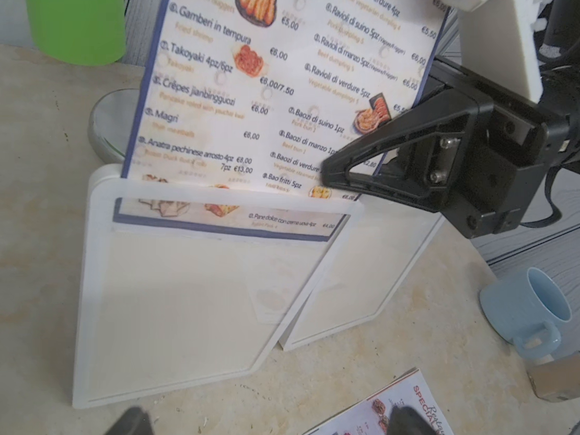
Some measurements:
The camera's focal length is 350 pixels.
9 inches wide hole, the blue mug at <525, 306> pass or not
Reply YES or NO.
YES
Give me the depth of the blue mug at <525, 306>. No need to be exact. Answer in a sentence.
The z-distance from the camera to the blue mug at <525, 306> is 0.54 meters.
